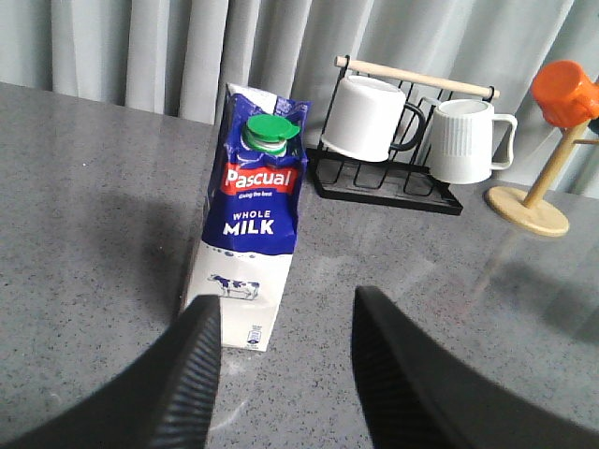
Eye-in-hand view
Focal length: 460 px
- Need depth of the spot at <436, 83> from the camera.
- 0.649 m.
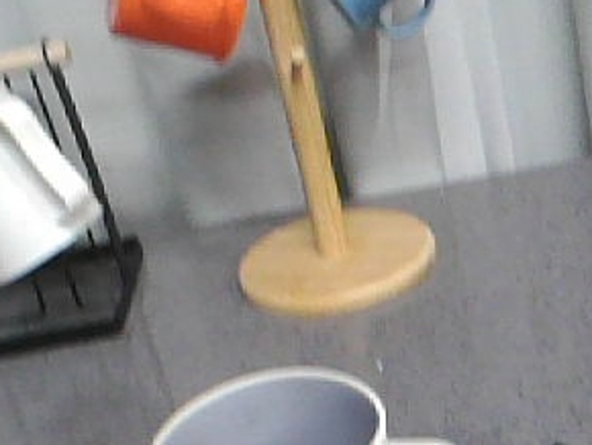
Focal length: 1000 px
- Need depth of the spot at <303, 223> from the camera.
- 0.714 m.
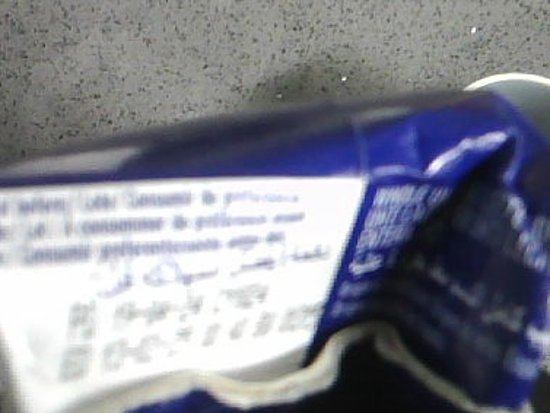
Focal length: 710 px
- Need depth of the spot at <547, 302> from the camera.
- 0.065 m.
